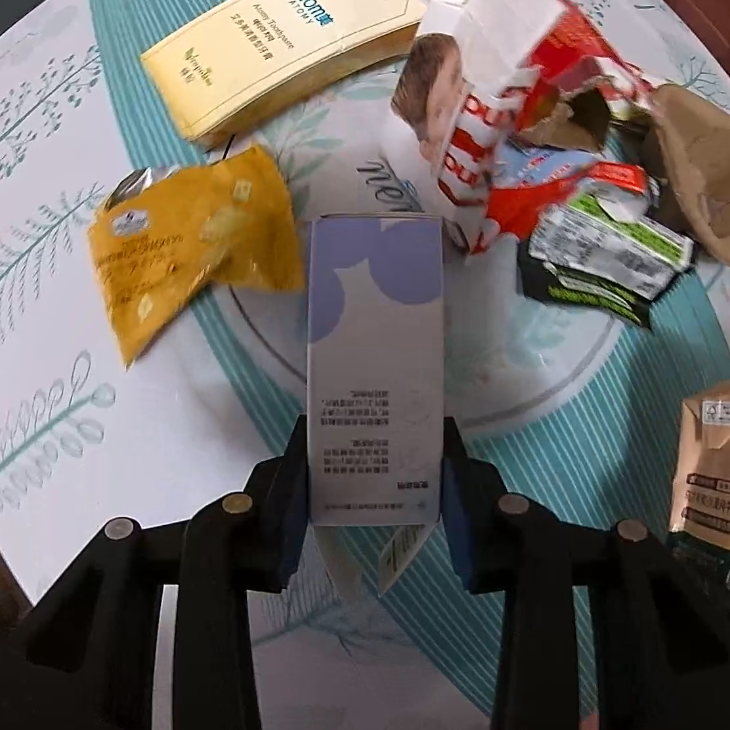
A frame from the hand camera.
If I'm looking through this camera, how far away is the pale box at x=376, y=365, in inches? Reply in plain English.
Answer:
The distance between the lens and the pale box at x=376, y=365 is 4.3 inches.
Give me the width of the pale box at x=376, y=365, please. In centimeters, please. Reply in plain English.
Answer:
For the pale box at x=376, y=365, the width is 3.7 centimeters.
